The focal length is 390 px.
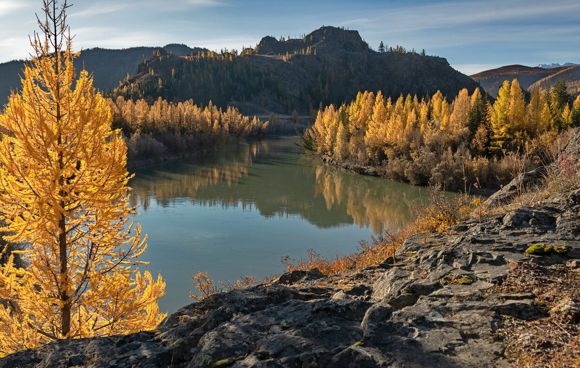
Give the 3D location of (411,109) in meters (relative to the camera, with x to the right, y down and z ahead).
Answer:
(15.94, -9.79, 51.09)

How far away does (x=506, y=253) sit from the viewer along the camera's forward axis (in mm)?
4953

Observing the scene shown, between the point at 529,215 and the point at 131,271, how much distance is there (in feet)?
23.8

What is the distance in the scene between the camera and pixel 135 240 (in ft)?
24.6

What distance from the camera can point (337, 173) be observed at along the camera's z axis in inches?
1774

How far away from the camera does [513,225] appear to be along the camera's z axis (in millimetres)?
5984

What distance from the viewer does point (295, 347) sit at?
341 centimetres

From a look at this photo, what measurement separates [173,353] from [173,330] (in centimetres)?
61

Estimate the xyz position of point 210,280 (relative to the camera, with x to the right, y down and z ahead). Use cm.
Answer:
(-250, 305, 1225)

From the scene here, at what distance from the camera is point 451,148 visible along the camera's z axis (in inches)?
1588

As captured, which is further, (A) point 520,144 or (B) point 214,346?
(A) point 520,144

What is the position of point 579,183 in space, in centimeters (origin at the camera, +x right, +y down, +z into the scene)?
(493, 0, 664)

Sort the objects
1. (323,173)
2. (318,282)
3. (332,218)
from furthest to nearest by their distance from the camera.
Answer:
1. (323,173)
2. (332,218)
3. (318,282)

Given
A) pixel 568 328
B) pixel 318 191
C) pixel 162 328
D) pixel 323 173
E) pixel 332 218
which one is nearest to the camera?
pixel 568 328

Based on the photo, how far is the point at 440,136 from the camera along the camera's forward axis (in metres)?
39.8

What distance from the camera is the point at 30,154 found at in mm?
6180

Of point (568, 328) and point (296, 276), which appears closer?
point (568, 328)

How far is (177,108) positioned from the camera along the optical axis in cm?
6600

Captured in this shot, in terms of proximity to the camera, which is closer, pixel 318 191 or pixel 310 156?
pixel 318 191

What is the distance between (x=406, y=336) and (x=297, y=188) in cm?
3287

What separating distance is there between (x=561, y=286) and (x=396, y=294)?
1.66m

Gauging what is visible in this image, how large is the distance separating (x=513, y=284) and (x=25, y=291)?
7.82 metres

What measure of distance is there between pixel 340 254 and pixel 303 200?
13157 mm
